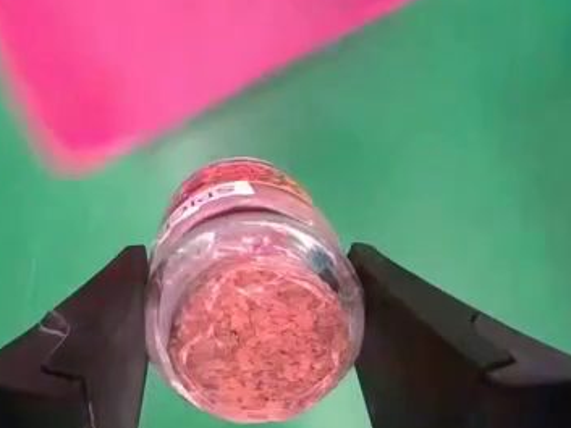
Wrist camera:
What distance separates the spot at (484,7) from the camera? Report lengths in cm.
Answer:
I'd estimate 25.5 cm.
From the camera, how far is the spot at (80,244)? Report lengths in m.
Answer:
That's 0.280 m.
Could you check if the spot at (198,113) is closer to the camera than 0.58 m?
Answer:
Yep.
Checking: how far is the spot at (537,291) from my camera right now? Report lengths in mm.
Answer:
It's roughly 279 mm from the lens.
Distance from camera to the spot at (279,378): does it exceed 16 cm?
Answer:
Nope.
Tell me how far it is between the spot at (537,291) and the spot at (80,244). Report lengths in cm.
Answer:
About 23.5 cm, straight-line.
